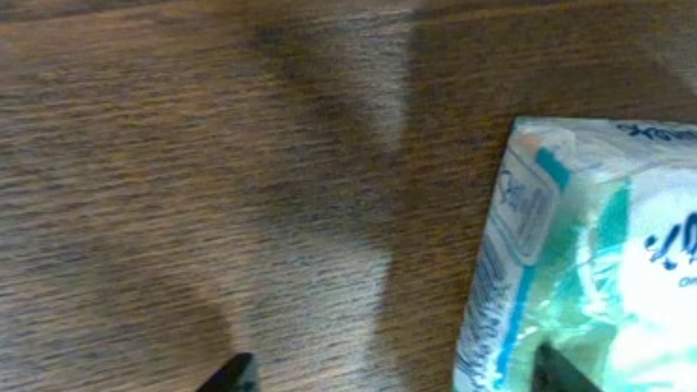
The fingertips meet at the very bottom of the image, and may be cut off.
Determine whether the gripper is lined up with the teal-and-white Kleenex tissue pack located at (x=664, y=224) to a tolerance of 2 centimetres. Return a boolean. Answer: False
